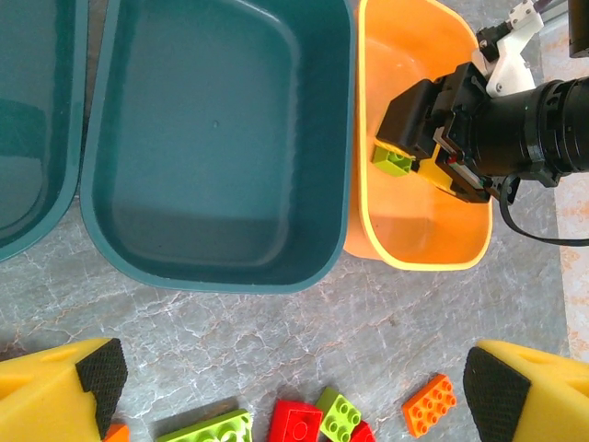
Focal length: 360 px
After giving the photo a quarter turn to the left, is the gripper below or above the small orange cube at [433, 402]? below
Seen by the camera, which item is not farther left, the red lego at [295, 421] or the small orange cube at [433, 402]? the small orange cube
